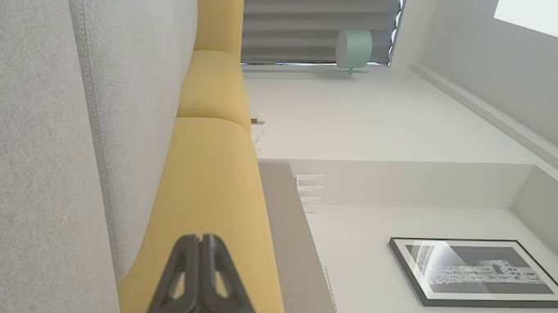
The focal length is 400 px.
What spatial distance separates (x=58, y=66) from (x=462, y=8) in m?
3.843

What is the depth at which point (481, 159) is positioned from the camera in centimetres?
237.7

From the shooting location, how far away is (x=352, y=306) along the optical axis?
162.2 cm

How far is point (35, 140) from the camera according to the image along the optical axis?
244 millimetres

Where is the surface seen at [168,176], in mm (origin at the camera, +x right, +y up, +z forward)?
(-344, -58, 1215)

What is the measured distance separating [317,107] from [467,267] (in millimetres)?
1440

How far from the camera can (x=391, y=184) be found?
7.570 feet

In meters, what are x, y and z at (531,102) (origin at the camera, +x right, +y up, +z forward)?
(1.522, 0.312, 2.812)

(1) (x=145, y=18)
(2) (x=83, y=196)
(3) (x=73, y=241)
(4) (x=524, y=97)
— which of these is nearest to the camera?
(3) (x=73, y=241)

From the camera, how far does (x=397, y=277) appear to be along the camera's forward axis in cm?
182.0

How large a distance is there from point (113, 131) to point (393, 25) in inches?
149.20

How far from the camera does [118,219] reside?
0.644 meters

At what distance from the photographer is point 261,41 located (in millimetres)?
3846

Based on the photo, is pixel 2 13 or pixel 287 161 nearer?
pixel 2 13

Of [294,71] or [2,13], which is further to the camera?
[294,71]

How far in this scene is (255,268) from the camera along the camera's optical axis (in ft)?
3.012

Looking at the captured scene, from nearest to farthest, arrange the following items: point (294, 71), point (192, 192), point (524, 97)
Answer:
1. point (192, 192)
2. point (524, 97)
3. point (294, 71)

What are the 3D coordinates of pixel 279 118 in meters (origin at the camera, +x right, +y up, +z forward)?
(-0.010, 0.242, 2.691)

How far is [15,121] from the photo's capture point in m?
0.218

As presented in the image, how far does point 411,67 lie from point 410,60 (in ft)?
0.238

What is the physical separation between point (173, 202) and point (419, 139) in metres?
1.829

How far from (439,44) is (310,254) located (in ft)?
9.863

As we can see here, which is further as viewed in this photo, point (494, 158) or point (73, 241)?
point (494, 158)
